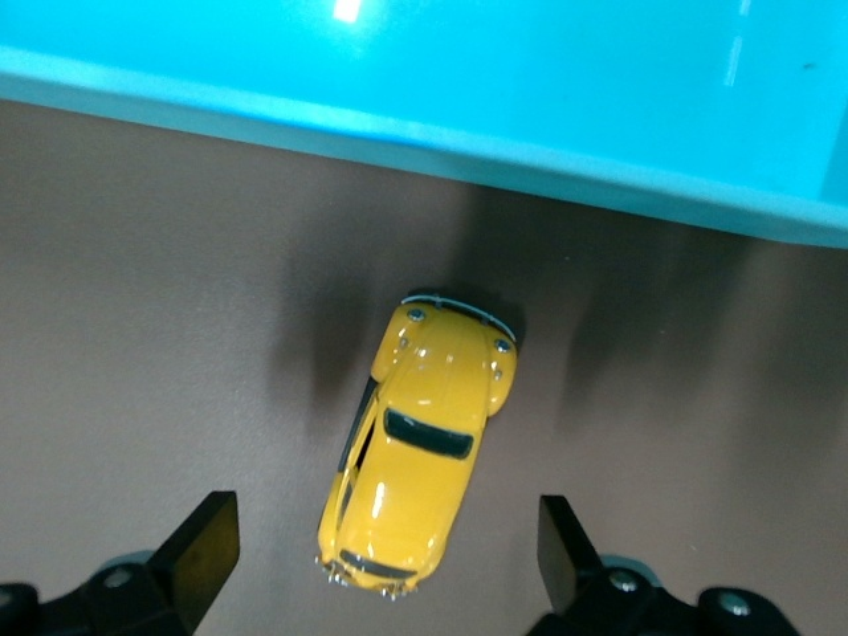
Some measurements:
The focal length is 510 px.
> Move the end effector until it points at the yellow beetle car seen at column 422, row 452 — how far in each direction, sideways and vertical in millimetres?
Approximately 9 millimeters to the right and 17 millimeters up.
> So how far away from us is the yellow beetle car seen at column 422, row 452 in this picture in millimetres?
The depth is 164 millimeters.
